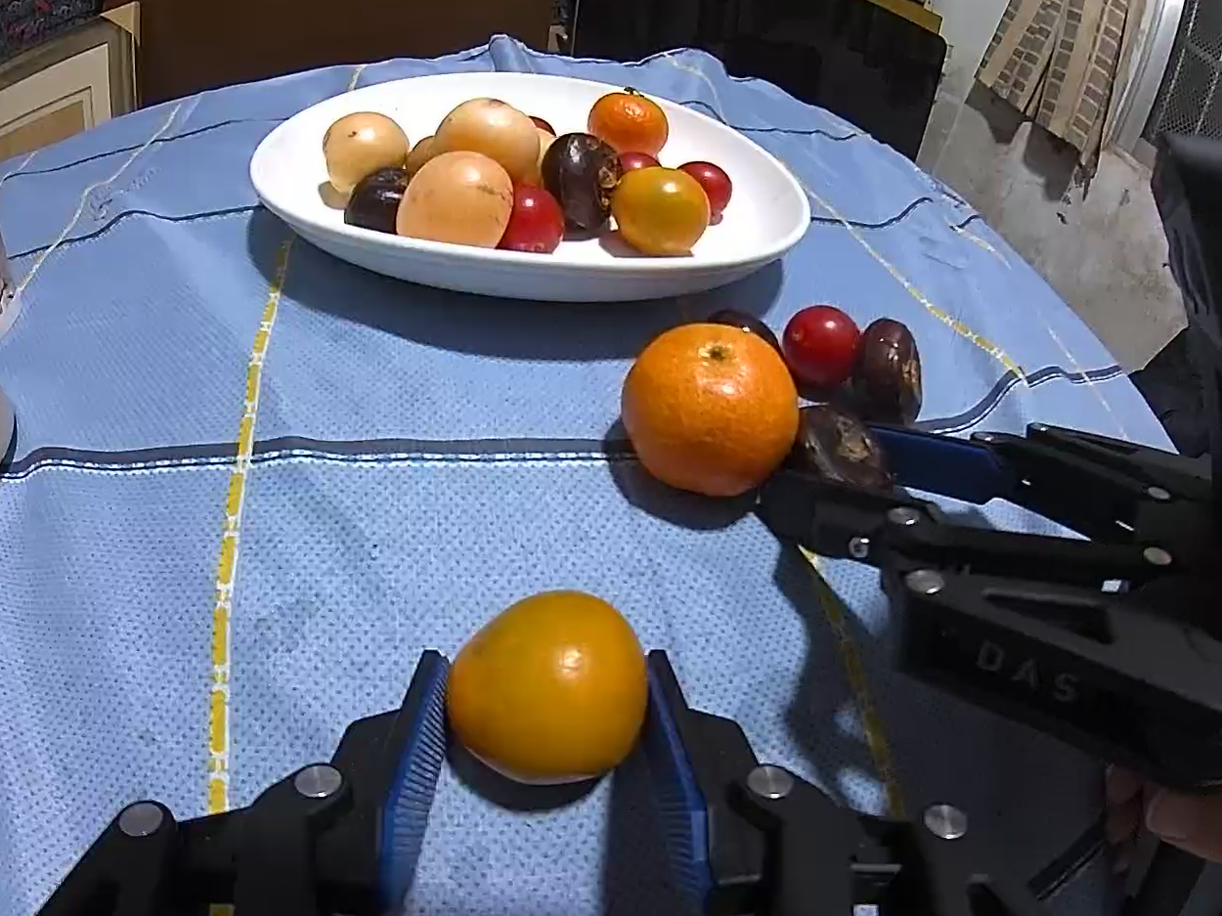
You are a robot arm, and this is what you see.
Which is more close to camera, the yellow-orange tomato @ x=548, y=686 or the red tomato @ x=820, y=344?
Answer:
the yellow-orange tomato
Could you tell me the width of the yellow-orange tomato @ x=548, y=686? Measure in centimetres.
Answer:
3.6 centimetres
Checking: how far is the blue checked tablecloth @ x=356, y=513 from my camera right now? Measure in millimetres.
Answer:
149 millimetres
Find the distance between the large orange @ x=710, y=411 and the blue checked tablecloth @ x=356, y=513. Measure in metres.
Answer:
0.092 metres
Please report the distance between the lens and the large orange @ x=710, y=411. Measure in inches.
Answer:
5.4 inches
